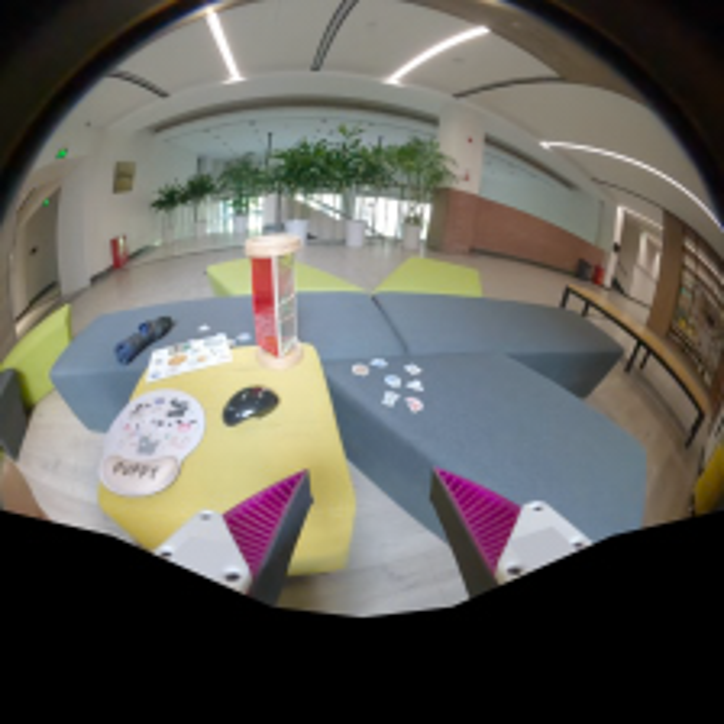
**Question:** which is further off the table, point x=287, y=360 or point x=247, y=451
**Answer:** point x=287, y=360

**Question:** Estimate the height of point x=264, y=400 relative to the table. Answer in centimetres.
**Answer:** around 1.9 centimetres

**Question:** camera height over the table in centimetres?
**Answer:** around 33.7 centimetres

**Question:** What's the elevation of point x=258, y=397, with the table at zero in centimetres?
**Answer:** around 2.2 centimetres

